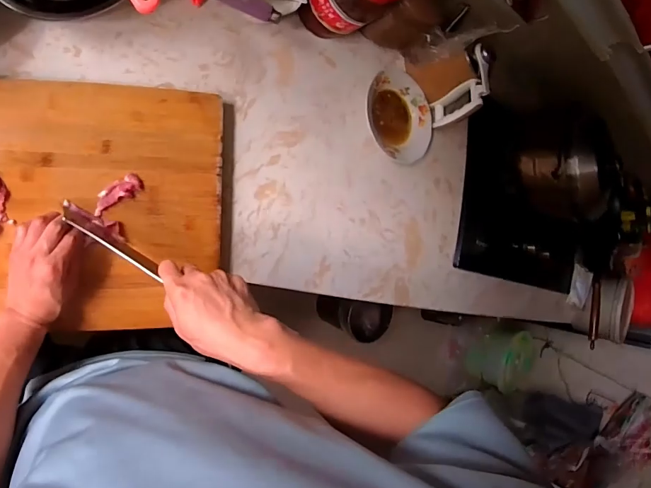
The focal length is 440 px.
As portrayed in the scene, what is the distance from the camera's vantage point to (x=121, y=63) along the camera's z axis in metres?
0.465

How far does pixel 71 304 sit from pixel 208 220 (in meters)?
0.198

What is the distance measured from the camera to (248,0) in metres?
0.580

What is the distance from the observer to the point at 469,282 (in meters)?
0.857

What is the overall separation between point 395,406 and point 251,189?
13.70 inches

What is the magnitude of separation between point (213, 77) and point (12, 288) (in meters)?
0.374

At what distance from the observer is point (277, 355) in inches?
15.28

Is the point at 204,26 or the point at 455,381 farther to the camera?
the point at 455,381

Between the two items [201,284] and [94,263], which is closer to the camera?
[201,284]

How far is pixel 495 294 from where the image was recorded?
2.933 ft

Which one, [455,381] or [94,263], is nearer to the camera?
[94,263]

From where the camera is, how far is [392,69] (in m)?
0.706

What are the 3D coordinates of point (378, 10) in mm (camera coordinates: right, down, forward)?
(98, -334, 578)

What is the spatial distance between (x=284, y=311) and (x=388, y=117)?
0.885 metres

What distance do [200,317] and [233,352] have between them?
0.149ft

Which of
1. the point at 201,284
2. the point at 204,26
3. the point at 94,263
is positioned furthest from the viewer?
the point at 204,26

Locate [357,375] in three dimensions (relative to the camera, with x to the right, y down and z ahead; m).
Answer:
(0.034, 0.122, 0.398)

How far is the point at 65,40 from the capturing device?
41.9 cm

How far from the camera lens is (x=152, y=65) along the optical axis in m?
0.486

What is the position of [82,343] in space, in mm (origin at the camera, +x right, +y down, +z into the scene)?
(-514, 231, 828)

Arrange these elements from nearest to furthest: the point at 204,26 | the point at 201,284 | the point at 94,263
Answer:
the point at 201,284 → the point at 94,263 → the point at 204,26

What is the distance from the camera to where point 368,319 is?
1327 millimetres

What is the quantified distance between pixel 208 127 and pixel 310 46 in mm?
238
